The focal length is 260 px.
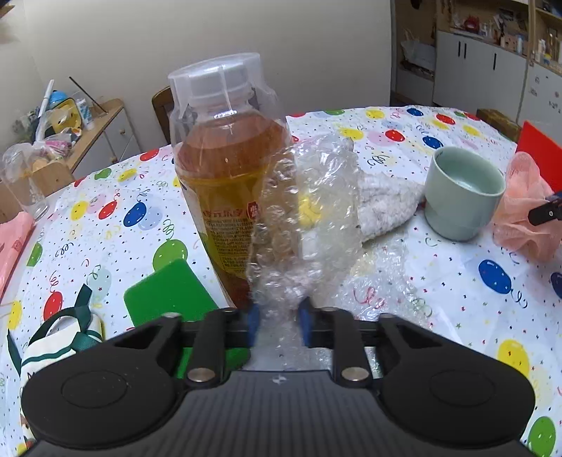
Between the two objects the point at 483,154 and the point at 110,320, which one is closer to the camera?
the point at 110,320

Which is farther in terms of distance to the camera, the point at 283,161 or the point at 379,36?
the point at 379,36

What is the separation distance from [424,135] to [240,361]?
0.45m

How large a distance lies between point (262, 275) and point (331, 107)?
121.1 cm

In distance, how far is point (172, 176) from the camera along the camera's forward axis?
1.233 ft

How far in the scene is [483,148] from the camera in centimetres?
36.1

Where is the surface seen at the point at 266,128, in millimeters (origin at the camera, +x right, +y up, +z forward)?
(-6, 46, 108)

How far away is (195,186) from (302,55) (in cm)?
110.4

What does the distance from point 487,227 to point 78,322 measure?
432mm

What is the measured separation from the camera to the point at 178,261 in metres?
0.22

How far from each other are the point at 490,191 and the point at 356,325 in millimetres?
244

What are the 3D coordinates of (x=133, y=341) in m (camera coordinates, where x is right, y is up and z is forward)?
(-0.047, -0.034, 0.070)

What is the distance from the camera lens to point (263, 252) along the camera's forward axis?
118 millimetres

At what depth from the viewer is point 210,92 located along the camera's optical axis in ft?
0.30

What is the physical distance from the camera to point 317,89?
1051 millimetres

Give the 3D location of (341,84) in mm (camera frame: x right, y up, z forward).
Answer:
(290, 694, 1056)

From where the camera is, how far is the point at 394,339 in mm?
70

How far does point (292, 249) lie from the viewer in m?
0.12

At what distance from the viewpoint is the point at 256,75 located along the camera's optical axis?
10.3 centimetres

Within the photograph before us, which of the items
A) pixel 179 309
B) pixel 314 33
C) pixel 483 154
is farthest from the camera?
pixel 314 33

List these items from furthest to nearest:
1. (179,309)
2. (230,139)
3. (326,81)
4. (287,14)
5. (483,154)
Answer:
(326,81)
(287,14)
(483,154)
(179,309)
(230,139)

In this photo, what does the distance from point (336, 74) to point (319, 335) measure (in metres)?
1.23

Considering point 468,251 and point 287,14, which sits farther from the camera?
point 287,14
